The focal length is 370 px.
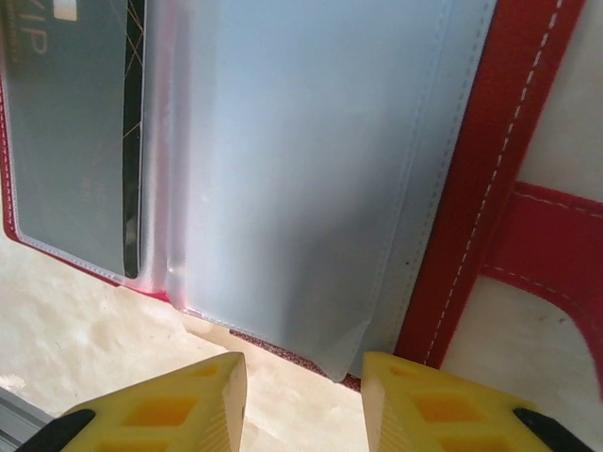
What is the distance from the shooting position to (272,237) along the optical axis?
9.7 cm

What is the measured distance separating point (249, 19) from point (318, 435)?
0.392 ft

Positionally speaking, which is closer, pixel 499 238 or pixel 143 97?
pixel 499 238

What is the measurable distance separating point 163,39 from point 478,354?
11.0cm

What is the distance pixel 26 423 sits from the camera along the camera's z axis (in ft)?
0.68

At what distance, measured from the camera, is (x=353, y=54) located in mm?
77

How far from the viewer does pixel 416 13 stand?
71 millimetres

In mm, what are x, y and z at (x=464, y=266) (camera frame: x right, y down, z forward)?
(35, 8, 81)

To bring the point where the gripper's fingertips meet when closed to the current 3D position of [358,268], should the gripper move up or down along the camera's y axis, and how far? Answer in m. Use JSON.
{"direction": "up", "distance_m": 0.026}

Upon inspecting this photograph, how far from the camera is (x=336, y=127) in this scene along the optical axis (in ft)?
0.27

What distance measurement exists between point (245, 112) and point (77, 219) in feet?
0.23

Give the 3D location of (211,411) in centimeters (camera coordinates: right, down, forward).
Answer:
(-1.6, 3.2, 6.4)

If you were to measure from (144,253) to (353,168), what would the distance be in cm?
7.2

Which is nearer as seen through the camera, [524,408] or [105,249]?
[524,408]

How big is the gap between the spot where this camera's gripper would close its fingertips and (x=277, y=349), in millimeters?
18

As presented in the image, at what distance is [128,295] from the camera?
135mm

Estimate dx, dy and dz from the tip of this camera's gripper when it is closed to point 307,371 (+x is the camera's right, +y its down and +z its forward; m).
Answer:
(0.001, 0.007, 0.018)

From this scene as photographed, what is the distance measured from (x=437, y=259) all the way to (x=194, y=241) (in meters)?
0.07

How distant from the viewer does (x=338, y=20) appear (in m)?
0.08

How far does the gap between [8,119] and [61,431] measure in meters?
0.11

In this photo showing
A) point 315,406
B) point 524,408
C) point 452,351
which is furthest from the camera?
point 315,406

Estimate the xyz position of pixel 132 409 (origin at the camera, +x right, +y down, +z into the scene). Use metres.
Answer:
(-0.030, 0.032, 0.066)

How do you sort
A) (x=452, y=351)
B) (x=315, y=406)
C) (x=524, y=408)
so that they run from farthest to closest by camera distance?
(x=315, y=406), (x=452, y=351), (x=524, y=408)

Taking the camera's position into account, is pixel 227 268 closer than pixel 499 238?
No

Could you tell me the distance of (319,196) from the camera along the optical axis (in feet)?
0.29

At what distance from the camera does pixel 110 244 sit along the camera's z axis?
0.12 metres

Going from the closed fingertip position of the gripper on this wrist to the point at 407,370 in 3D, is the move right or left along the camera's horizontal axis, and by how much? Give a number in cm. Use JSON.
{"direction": "right", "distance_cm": 2.2}
